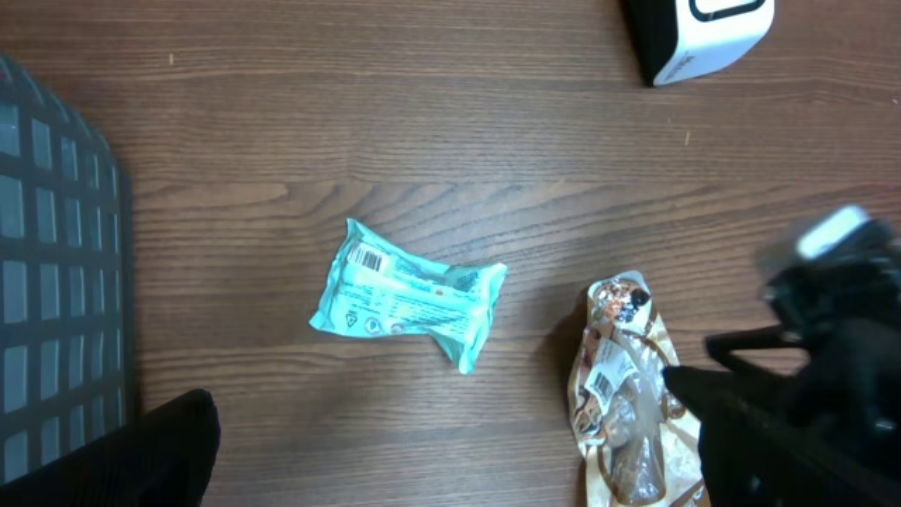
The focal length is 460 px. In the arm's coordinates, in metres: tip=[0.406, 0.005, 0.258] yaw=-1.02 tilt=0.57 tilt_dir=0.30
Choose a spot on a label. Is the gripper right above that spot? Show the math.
Label: pixel (614, 366)
Where the gripper would land: (398, 333)
Offset right in the image ≈ 0.163 m
Offset up in the image ≈ -0.024 m
Image right, in the arm's axes = (cos(yaw), sin(yaw)) = (cos(-1.02), sin(-1.02)) = (0.523, -0.852)
Image up, in the arm's axes = (-sin(yaw), cos(yaw)) = (0.852, 0.523)
Move = offset right · image right + offset up · image up = 0.163 · (0.523, -0.852) + (-0.024) · (0.852, 0.523) = (0.065, -0.151) m
Goal = tip + move = (0.406, 0.005) + (0.065, -0.151) = (0.471, -0.146) m
Distance to move = √(0.065² + (-0.151)²) = 0.164 m
Lined up (within 0.02 m)? 0.164 ≥ 0.02, so no
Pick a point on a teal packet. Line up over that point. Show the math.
Teal packet: pixel (396, 293)
Where the gripper would land: (398, 333)
Offset right in the image ≈ -0.002 m
Offset up in the image ≈ 0.028 m
Image right, in the arm's axes = (cos(yaw), sin(yaw)) = (cos(-1.02), sin(-1.02)) = (0.523, -0.852)
Image up, in the arm's axes = (-sin(yaw), cos(yaw)) = (0.852, 0.523)
Move = offset right · image right + offset up · image up = -0.002 · (0.523, -0.852) + 0.028 · (0.852, 0.523) = (0.023, 0.016) m
Goal = tip + move = (0.406, 0.005) + (0.023, 0.016) = (0.429, 0.021) m
Distance to move = √(0.023² + 0.016²) = 0.028 m
Lined up before moving (within 0.02 m)? 0.028 ≥ 0.02, so no
